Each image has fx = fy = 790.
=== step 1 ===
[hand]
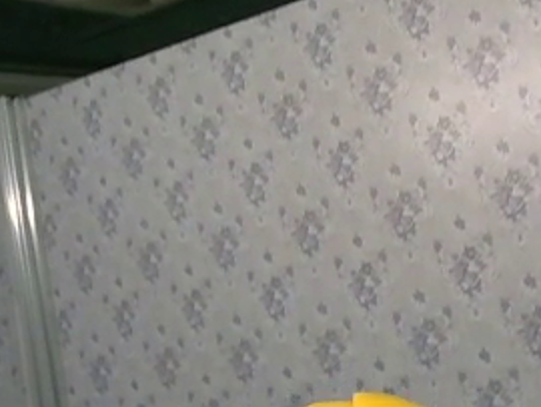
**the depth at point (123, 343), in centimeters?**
I'd estimate 102.3 cm.

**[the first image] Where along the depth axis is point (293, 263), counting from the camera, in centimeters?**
Its depth is about 87.2 cm.

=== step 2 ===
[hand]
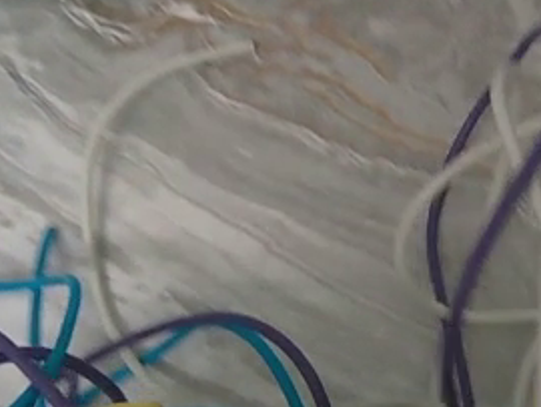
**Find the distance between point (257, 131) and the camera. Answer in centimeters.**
Roughly 14.6 cm from the viewpoint.

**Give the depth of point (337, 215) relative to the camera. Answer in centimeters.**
Approximately 13.8 cm.

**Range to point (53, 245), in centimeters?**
I'd say 15.0 cm.

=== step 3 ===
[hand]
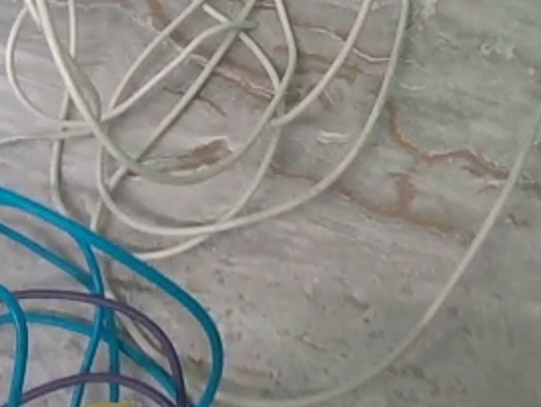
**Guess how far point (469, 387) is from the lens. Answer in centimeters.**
It's 14.7 cm away.

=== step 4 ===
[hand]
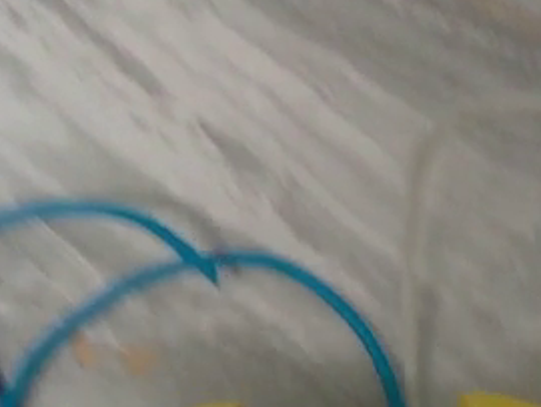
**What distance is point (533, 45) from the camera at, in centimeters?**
Close to 11.8 cm.

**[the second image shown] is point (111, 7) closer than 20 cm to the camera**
Yes.

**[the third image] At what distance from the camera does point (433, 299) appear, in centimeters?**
Somewhere near 15.5 cm.

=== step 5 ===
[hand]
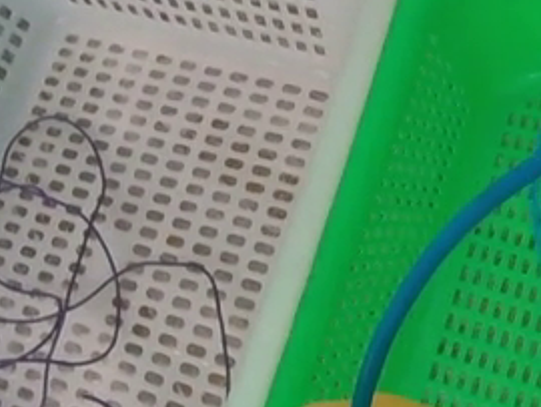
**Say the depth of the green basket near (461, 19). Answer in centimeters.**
That's 33.2 cm.

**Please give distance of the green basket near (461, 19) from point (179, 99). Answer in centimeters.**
Estimated: 17.2 cm.

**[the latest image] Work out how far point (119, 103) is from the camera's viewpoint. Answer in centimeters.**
Around 44.3 cm.

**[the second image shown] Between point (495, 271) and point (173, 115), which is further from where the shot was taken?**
I'd go with point (173, 115).

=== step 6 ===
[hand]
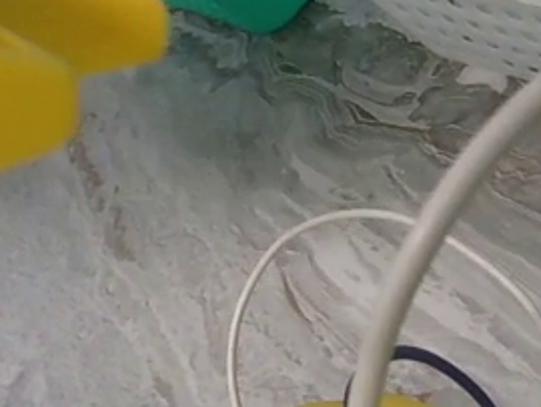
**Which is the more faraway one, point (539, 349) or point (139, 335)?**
Point (139, 335) lies farther out.

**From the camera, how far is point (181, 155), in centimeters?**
Close to 35.5 cm.

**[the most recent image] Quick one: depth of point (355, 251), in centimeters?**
Roughly 27.8 cm.

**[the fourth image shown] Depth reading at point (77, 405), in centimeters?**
11.1 cm.

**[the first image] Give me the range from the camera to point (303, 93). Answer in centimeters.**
Roughly 85.0 cm.

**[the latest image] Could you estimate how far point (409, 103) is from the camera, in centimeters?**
About 30.3 cm.

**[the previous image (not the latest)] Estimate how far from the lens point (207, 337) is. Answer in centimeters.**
Maybe 39.5 cm.

